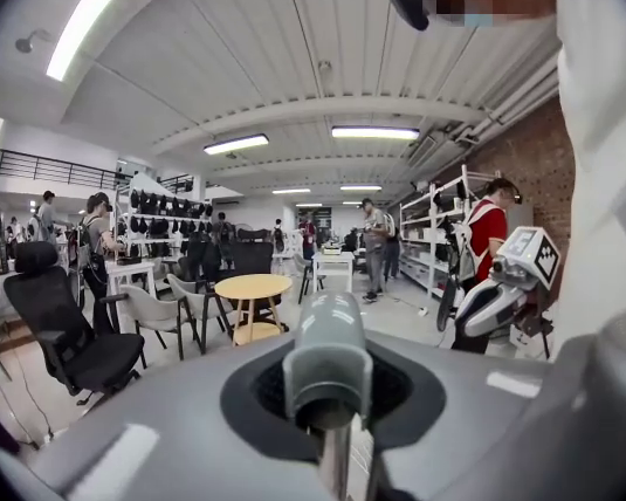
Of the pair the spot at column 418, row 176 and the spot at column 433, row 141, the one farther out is the spot at column 418, row 176.
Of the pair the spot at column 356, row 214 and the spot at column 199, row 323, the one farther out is the spot at column 356, row 214.
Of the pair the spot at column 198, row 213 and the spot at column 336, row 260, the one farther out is the spot at column 198, row 213.
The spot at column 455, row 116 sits 1.46 meters from the camera.
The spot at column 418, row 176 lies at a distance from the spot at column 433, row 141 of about 2.21 meters.
